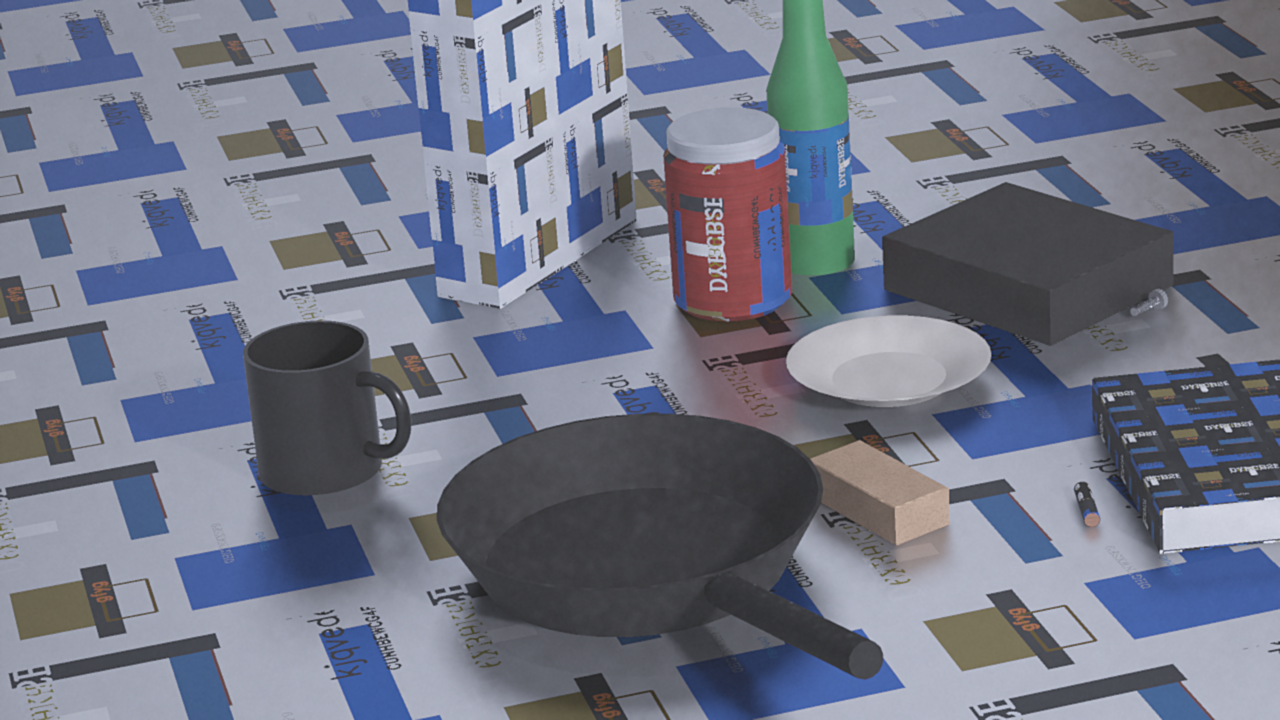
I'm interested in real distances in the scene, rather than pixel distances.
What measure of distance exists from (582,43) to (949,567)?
2.027 ft

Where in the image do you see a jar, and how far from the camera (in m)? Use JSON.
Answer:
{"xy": [727, 214], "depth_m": 2.300}

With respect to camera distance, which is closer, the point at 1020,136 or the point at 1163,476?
the point at 1163,476

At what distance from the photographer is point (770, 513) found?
6.705 ft

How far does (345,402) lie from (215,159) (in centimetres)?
66.2

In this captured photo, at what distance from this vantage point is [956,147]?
2629mm

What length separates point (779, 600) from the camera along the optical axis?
6.027 ft

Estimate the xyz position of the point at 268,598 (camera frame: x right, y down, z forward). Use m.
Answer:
(-0.231, 0.148, 2.003)

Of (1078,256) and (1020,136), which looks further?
(1020,136)

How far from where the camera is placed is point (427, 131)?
2361 millimetres

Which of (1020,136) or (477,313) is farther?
(1020,136)

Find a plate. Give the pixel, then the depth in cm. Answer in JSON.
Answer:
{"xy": [888, 359], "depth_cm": 225.3}

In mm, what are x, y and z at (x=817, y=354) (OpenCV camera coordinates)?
(124, -4, 2250)

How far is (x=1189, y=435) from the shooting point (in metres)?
2.053

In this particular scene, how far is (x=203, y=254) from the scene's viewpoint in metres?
2.529

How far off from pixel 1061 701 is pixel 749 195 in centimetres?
58.7

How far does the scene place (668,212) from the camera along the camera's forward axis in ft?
7.667

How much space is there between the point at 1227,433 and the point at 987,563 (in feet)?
0.630

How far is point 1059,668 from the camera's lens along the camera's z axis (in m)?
1.860
